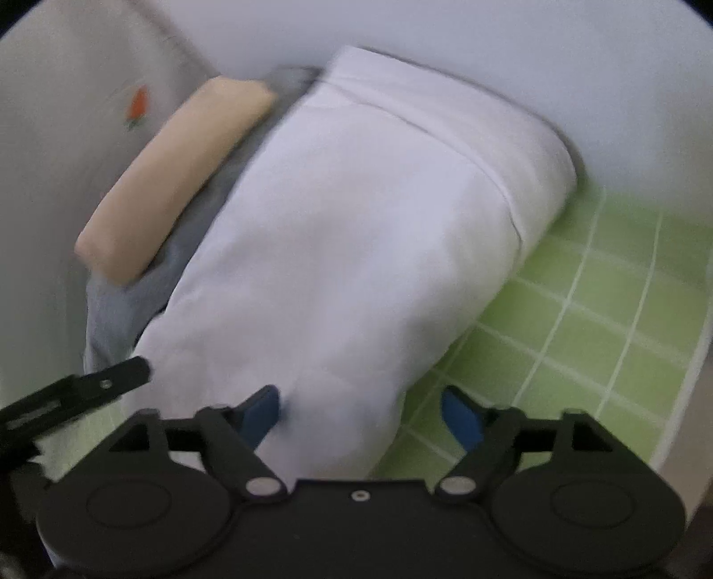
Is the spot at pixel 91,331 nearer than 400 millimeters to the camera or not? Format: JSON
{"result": true}
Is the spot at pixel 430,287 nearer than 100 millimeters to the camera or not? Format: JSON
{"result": false}
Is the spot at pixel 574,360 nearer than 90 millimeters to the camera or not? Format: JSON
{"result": false}
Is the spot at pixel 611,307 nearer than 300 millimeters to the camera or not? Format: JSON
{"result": true}
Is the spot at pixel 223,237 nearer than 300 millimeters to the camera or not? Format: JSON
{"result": true}
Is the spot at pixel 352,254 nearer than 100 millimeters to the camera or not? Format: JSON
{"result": false}
